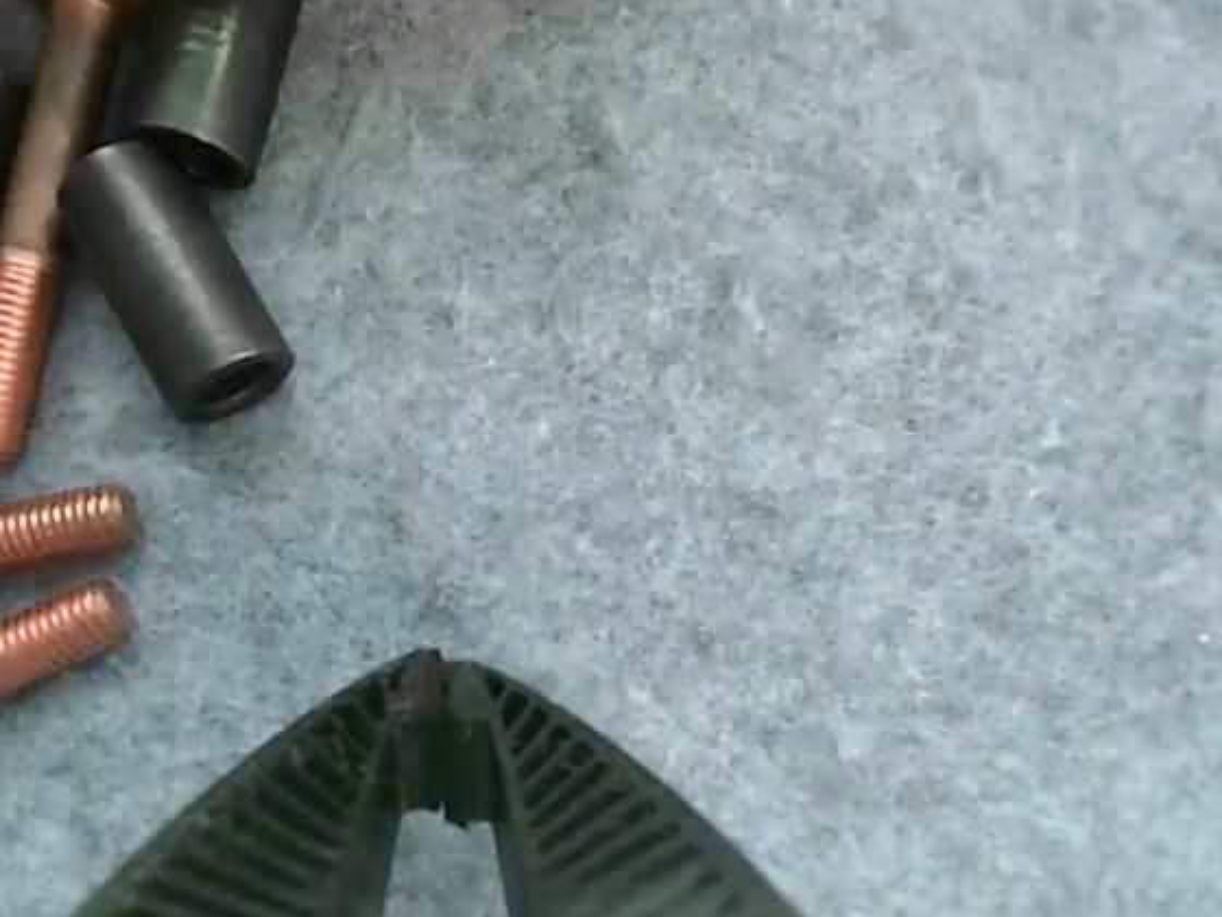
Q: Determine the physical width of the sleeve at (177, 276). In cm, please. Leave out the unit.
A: 1.7
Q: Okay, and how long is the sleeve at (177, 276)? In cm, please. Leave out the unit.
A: 4.0
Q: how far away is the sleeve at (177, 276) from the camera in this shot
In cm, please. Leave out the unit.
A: 13.3
